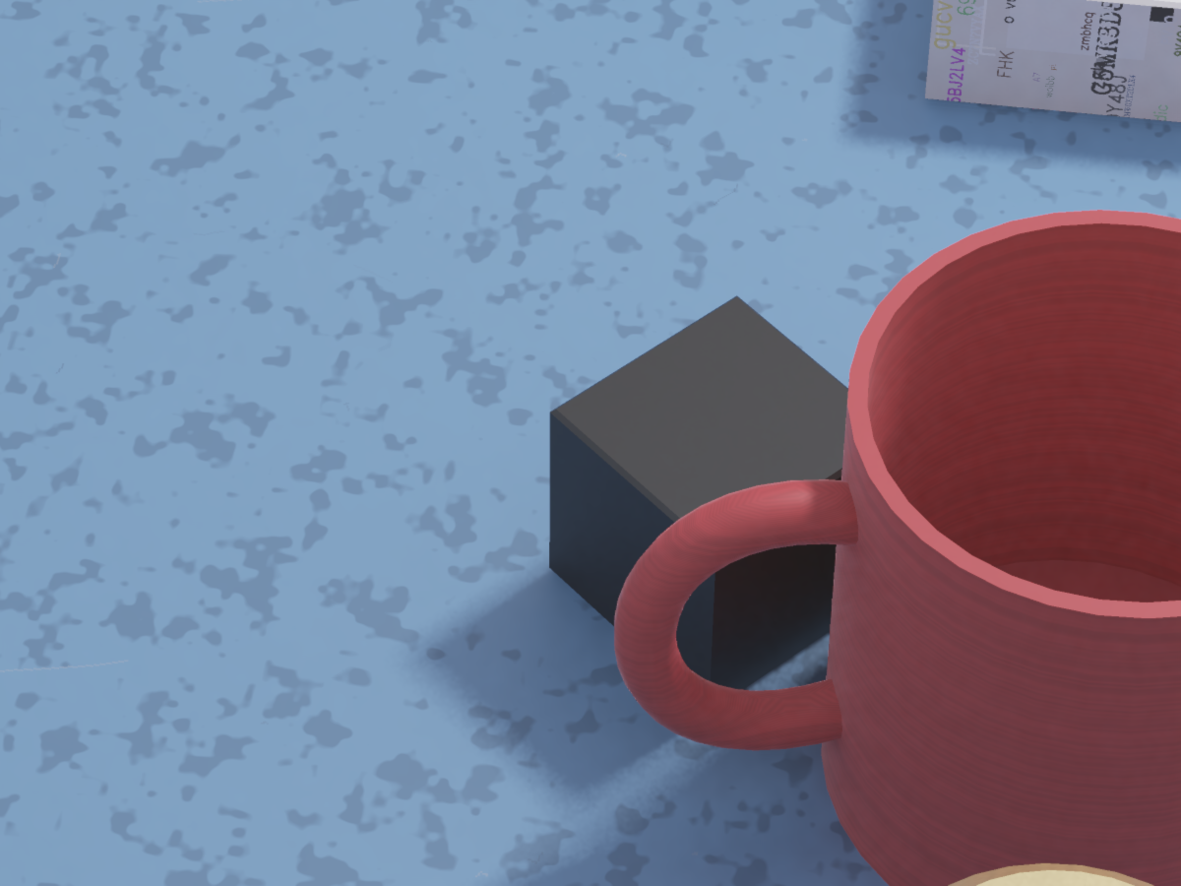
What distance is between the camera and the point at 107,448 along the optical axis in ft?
2.558

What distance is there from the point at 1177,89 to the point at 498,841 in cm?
21.2

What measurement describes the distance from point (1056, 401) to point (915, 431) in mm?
28

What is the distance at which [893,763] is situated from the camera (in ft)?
2.281

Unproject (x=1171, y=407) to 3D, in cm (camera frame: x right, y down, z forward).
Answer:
(9.6, -0.6, 72.5)

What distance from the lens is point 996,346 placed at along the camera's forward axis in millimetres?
714

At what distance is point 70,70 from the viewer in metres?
0.845

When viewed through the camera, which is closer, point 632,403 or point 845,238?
point 632,403

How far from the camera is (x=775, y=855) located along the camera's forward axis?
721 mm

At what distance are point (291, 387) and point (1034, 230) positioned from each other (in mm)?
158

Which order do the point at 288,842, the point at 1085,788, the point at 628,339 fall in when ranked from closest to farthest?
the point at 1085,788, the point at 288,842, the point at 628,339

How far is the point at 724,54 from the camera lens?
33.43 inches

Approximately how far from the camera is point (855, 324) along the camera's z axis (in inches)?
31.55

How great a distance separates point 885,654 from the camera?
0.680m

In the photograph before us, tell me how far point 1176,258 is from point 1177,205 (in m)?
0.124

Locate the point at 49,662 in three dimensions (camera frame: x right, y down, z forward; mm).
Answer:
(-92, 37, 747)

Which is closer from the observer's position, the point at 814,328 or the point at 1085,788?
the point at 1085,788
